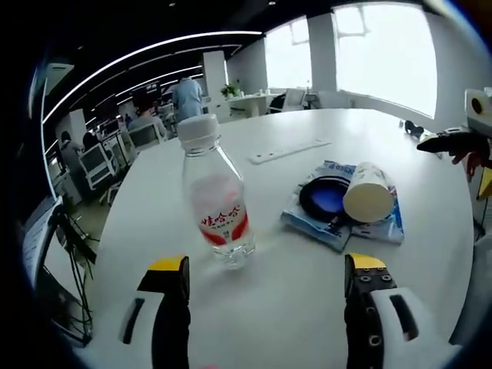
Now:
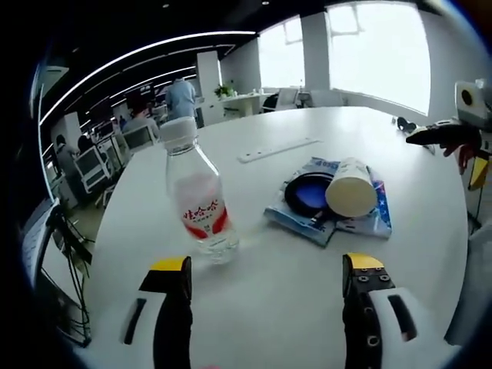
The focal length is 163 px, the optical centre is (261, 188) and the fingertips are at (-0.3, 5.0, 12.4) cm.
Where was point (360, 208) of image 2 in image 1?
[376, 214]
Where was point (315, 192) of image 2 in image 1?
[331, 196]
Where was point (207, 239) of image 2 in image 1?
[225, 245]
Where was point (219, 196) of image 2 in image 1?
[241, 201]
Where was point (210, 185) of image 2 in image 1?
[228, 188]
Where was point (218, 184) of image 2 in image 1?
[241, 189]
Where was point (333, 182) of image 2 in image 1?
[351, 188]
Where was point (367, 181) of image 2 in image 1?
[384, 187]
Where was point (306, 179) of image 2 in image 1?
[321, 183]
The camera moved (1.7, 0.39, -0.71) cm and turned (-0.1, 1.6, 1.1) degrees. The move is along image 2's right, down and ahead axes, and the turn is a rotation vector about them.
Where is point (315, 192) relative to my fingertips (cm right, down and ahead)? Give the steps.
Same point in image 1: (331, 196)
Lens distortion: too large to triangulate
Depth by eye ≈ 28.1 cm
Right of the camera ≈ 9.6 cm
Down from the camera ≈ 0.7 cm
Offset = (right, down, depth) − fingertips = (9.6, 0.7, 28.1) − (-0.3, 5.0, 12.4) = (9.9, -4.3, 15.7) cm
Between the fingers? no
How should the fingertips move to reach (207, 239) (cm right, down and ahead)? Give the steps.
Same point in image 1: (225, 245)
Lens distortion: too large to triangulate
Depth by eye ≈ 15.6 cm
Right of the camera ≈ -5.6 cm
Down from the camera ≈ 5.2 cm
Offset = (right, down, depth) − fingertips = (-5.6, 5.2, 15.6) − (-0.3, 5.0, 12.4) = (-5.3, 0.2, 3.2) cm
Between the fingers? no
